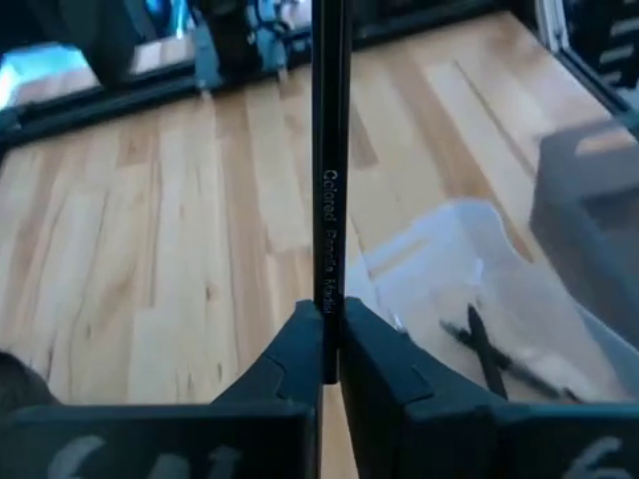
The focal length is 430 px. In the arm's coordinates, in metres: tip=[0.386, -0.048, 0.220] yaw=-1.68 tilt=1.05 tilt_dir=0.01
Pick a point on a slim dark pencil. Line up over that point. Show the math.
Slim dark pencil: at (326, 200)
Where the gripper would land: (327, 318)
Error right in the image: about 0.005 m
Error up in the image: about 0.008 m
Image right, in the arm's axes = (cos(yaw), sin(yaw)) = (cos(-1.68), sin(-1.68)) = (-0.109, -0.994)
Image up, in the arm's axes = (-sin(yaw), cos(yaw)) = (0.994, -0.109)
Move = error right * image right + error up * image up = 0.005 * (-0.109, -0.994) + 0.008 * (0.994, -0.109) = (0.007, -0.006) m
Target = tip + move = (0.386, -0.048) + (0.007, -0.006) = (0.393, -0.054) m
Distance to move = sqrt(0.007^2 + (-0.006)^2) = 0.009 m
Lined up already (within 0.02 m)? 0.009 < 0.02, so yes
